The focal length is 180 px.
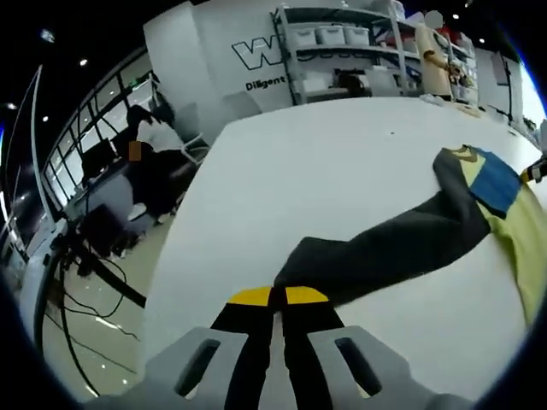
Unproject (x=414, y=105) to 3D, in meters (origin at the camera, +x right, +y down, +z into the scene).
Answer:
(0.665, -0.482, 0.590)

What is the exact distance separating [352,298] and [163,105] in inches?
94.74

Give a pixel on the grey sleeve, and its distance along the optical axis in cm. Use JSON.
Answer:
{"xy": [385, 248], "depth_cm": 13.5}

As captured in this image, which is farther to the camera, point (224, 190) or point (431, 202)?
point (224, 190)

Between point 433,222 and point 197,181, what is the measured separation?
0.422 m

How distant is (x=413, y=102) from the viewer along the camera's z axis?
662 millimetres

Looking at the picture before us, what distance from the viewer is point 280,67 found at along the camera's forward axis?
6.322 ft

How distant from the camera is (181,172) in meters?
1.466

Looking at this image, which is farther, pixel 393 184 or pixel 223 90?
pixel 223 90

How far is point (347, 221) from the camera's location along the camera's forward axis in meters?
0.191

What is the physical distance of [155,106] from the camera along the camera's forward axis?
5.184ft

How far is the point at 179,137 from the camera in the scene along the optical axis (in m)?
1.506

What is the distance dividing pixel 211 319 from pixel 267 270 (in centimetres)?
7.5

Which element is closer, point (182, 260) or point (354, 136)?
point (182, 260)

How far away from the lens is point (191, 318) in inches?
5.44

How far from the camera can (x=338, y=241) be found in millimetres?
168

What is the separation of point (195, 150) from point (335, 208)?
5.899ft

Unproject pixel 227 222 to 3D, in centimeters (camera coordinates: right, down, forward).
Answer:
(-6.8, 2.4, 23.9)
